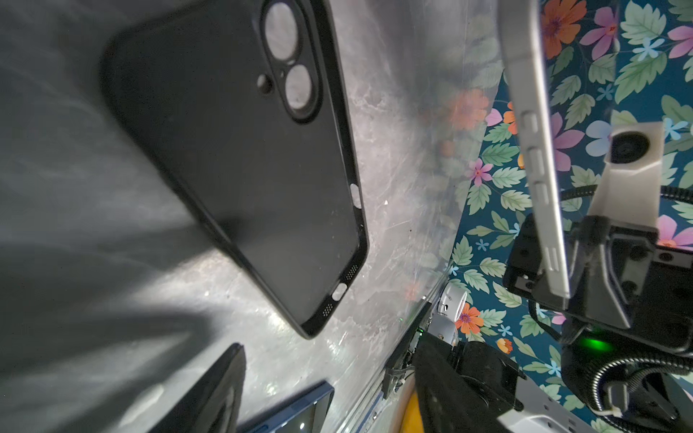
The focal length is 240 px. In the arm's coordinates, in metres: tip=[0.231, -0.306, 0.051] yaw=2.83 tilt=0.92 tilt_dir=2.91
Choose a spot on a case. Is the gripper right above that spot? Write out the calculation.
Case: pixel (240, 161)
Where the gripper would land: (260, 309)
Offset right in the picture: about -0.002 m
Offset up in the picture: about 0.068 m
Picture right, in the arm's axes = (cos(yaw), sin(yaw)) = (cos(2.83), sin(2.83)) = (-0.952, 0.307)
Picture up, in the arm's axes = (-sin(yaw), cos(yaw)) = (-0.307, -0.952)
Move = offset right * picture right + offset up * picture up = -0.002 * (-0.952, 0.307) + 0.068 * (-0.307, -0.952) = (-0.019, -0.065) m
Goal = tip + move = (0.231, -0.306) + (-0.019, -0.065) = (0.212, -0.371) m
Length of the move = sqrt((-0.019)^2 + (-0.065)^2) = 0.068 m
Lined up (within 0.02 m)? 0.068 >= 0.02, so no
